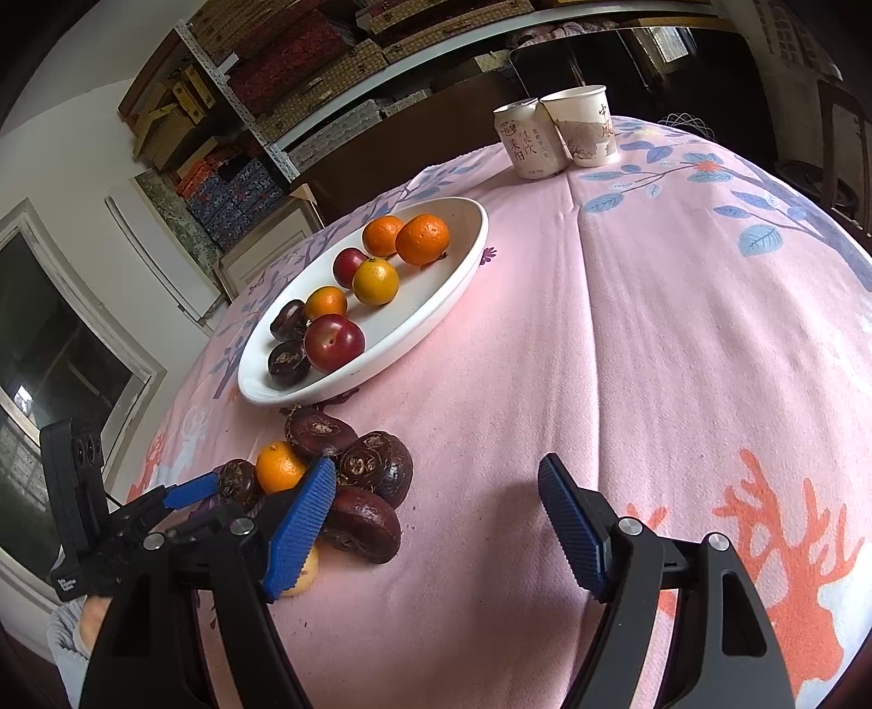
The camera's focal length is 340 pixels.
**Question:** If the paper cup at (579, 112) were pushed a little toward the left edge of the frame, would it get farther from the centre?
**Answer:** no

**Question:** Suppose the picture is spun 180°: on which side of the yellow fruit at (376, 279) does the paper cup land, left or right?
**Answer:** left

